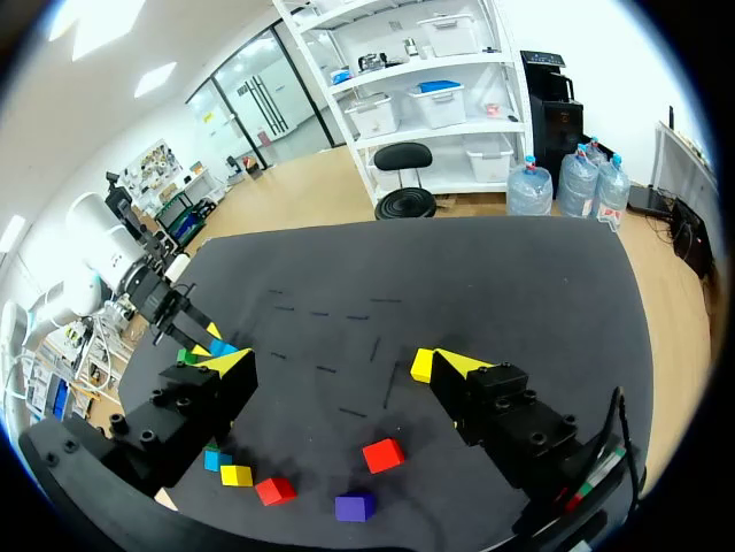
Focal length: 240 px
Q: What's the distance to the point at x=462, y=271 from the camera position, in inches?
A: I'd say 12.6 inches.
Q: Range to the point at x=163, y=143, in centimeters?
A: Close to 318.3 centimeters.
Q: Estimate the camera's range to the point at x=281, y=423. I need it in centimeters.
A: 26.3 centimeters from the camera.
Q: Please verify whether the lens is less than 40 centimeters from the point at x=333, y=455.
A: yes
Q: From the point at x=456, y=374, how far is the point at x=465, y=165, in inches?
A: 69.3 inches
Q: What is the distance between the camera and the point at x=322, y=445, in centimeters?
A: Roughly 22.8 centimeters.
